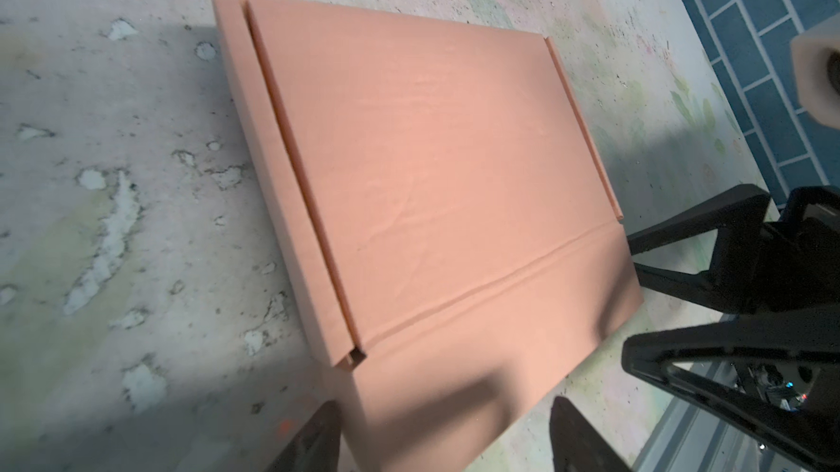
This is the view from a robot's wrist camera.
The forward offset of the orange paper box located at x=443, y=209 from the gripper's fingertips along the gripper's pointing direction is 4.0 centimetres.
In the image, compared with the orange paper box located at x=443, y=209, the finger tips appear lower.
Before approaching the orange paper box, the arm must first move 0.1 centimetres right and 4.4 centimetres up.
